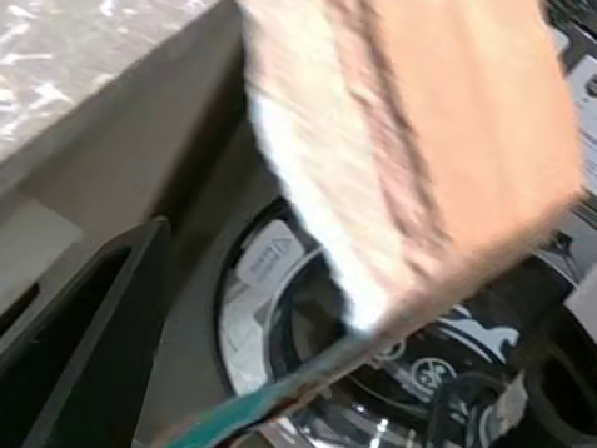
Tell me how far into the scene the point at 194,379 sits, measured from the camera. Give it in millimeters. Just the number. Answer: 1065
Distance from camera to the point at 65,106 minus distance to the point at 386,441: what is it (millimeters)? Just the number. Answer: -539
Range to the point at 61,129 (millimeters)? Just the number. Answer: 534
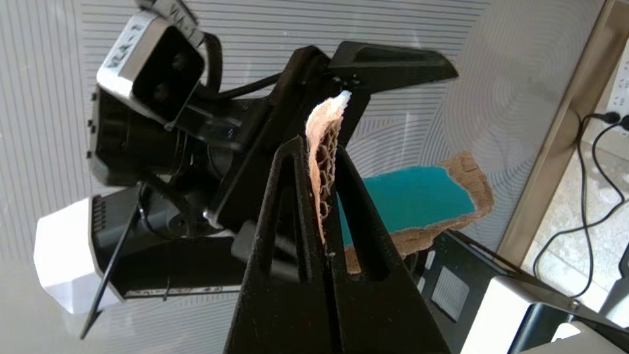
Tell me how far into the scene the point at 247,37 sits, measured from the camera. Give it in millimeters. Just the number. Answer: 693
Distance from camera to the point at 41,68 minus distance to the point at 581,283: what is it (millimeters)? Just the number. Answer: -675
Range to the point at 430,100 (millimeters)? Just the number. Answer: 940
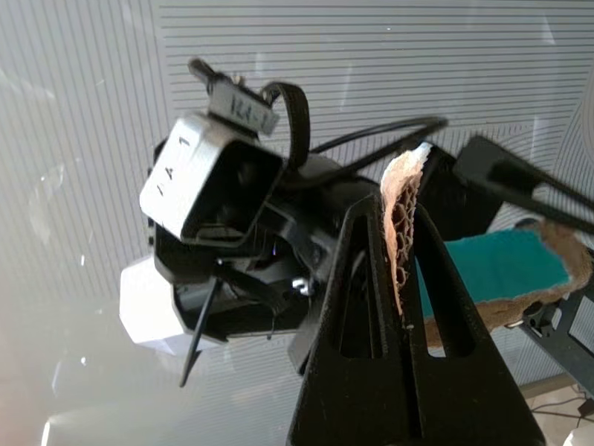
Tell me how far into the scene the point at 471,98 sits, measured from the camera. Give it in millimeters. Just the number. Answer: 775
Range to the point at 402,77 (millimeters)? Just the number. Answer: 727
